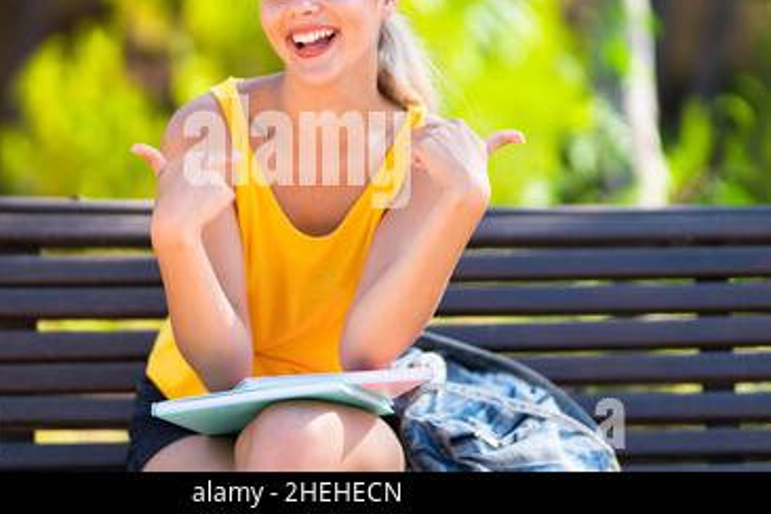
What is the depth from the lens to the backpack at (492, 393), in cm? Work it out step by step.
Edges: (392, 418), (592, 418)
Actual size across the view ≈ 33.3 cm
Size in pixels = 592 − 392 = 200 px
Focal length ≈ 3730 px
Depth = focal length × actual size ÷ size in pixels = 3730 × 33.3 ÷ 200 = 621.0 cm
